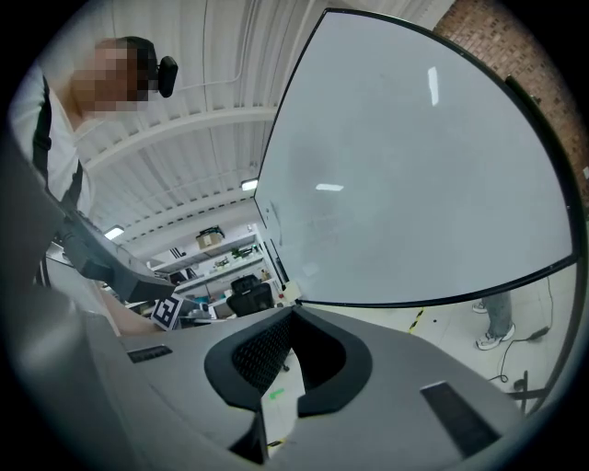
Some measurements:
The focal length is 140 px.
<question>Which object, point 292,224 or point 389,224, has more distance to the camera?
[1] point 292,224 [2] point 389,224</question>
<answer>1</answer>
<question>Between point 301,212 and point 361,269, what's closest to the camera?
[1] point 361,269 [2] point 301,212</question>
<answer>1</answer>
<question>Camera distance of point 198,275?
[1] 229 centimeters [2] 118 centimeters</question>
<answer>1</answer>
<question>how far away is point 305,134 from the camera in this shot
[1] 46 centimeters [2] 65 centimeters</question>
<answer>1</answer>
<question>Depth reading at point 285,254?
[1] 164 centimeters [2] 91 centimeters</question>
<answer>2</answer>
